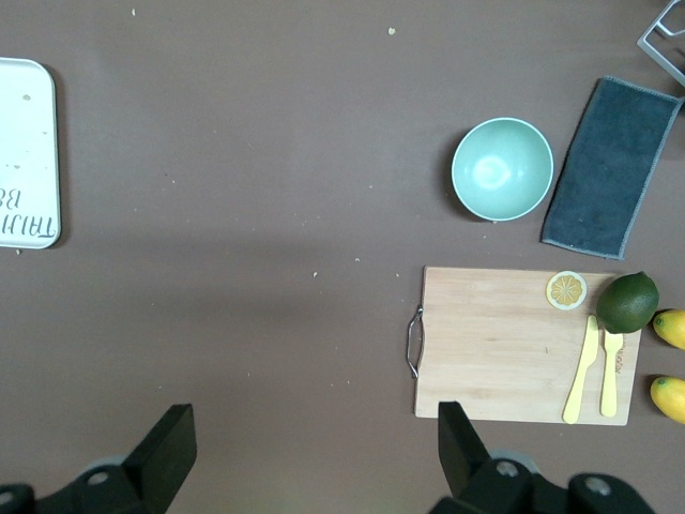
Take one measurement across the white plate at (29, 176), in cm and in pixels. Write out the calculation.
Real size ~ 26.5 cm
Edge pixels: (30, 61), (30, 247)
Apparent size = 247 - 61 = 186 px
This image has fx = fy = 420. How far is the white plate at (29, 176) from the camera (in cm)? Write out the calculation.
Distance = focal length * real size / apparent size = 420 * 26.5 / 186 = 59.8 cm
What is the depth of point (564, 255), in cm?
60.8
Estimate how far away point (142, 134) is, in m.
0.594
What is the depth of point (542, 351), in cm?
61.9
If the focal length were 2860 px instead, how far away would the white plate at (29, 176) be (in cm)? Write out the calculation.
Distance = focal length * real size / apparent size = 2860 * 26.5 / 186 = 407.5 cm
